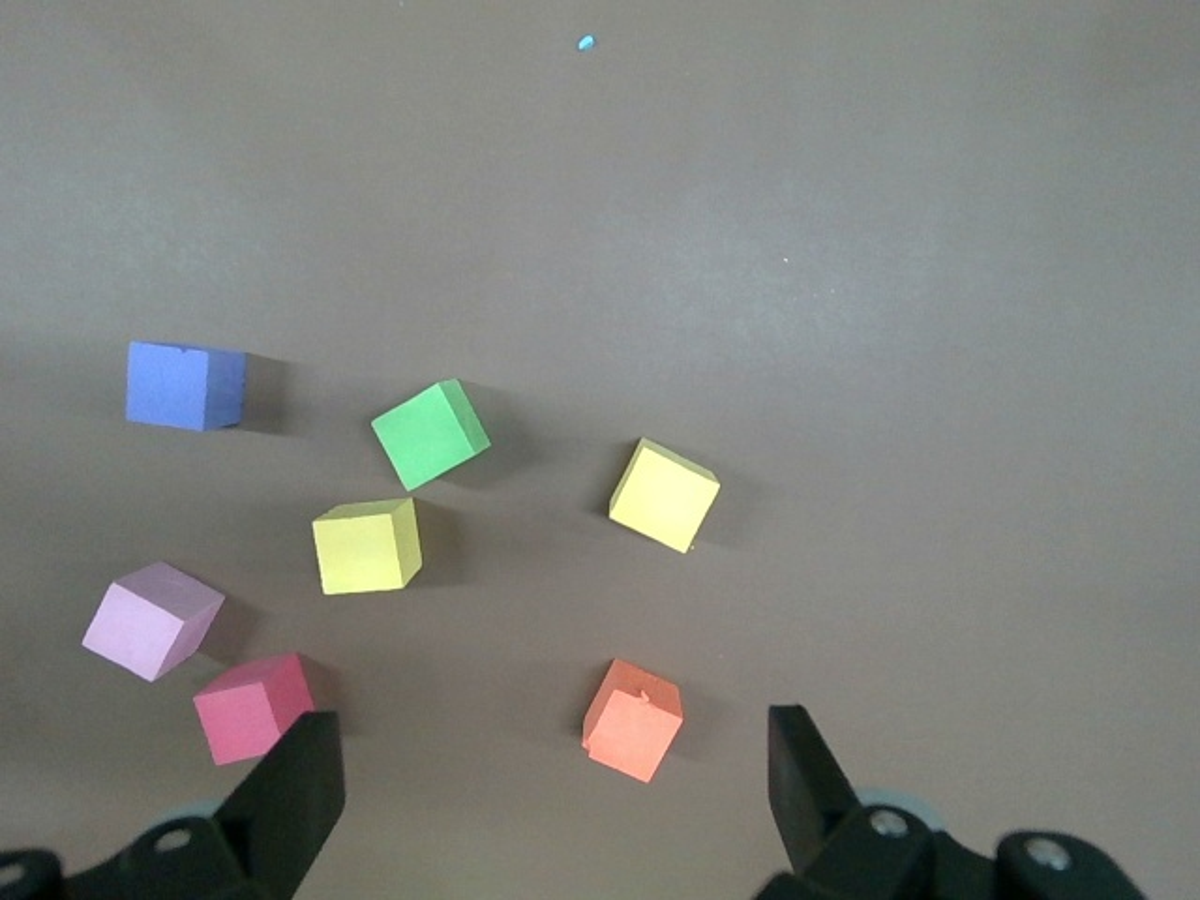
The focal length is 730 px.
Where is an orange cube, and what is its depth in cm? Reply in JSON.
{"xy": [636, 722], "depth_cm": 55.8}
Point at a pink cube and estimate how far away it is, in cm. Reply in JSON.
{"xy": [152, 619], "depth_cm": 55.4}
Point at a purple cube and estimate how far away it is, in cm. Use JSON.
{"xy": [184, 383], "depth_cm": 52.8}
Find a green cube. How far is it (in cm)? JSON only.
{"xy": [428, 432], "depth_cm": 52.8}
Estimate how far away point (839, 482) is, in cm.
58.3
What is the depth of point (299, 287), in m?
0.573
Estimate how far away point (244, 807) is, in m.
0.113
